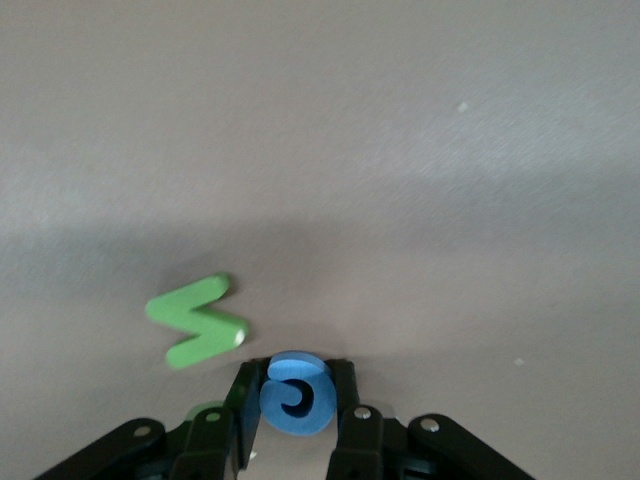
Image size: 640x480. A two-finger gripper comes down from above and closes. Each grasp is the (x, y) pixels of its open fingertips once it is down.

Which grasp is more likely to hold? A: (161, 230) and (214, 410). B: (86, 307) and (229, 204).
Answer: A

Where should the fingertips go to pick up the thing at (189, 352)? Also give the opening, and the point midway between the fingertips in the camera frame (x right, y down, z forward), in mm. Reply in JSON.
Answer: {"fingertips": [[175, 240], [236, 389]], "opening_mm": 65, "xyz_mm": [-46, 30, 155]}

